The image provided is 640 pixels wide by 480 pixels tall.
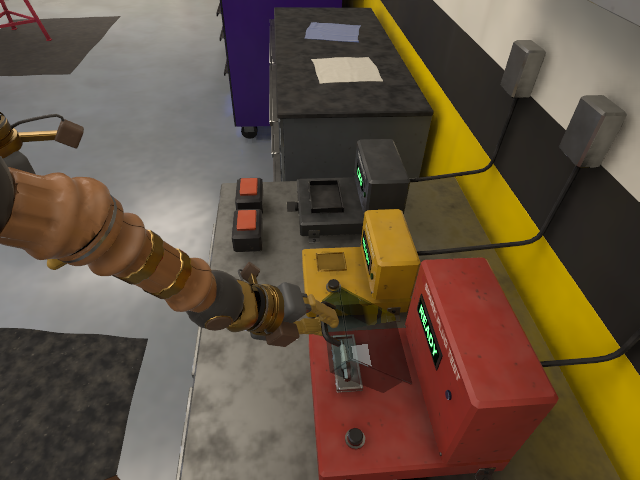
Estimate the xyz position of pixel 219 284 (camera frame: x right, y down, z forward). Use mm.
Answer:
(-118, 52, 509)

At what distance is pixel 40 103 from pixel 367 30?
2919 millimetres

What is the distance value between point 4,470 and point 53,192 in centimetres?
168.3

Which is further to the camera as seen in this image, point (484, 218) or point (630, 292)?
point (484, 218)

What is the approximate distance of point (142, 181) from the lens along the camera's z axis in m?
2.774

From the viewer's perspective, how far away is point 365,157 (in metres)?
1.081

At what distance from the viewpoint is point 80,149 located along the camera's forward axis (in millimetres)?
3037

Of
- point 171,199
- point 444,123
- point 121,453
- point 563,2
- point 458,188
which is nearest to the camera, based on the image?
point 563,2

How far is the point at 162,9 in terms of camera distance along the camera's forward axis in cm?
555.2

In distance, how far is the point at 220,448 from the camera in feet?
2.364

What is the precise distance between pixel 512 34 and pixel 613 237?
54.8 centimetres

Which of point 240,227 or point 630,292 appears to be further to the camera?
point 240,227

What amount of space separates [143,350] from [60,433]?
40.8cm

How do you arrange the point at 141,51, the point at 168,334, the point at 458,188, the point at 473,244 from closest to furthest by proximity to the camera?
the point at 473,244 → the point at 458,188 → the point at 168,334 → the point at 141,51

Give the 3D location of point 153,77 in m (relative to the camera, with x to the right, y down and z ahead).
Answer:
(-1.526, -1.489, 3.977)

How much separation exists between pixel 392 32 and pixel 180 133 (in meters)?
1.837

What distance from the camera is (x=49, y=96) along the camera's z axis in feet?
11.931

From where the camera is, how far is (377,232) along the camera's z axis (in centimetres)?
88.9

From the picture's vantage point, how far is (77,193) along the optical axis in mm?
340

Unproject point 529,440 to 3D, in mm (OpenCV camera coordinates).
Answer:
(359, 343, 743)

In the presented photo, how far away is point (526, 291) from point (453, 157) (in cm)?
54.3

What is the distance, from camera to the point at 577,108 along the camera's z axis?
0.725 meters

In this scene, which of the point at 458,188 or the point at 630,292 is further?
the point at 458,188
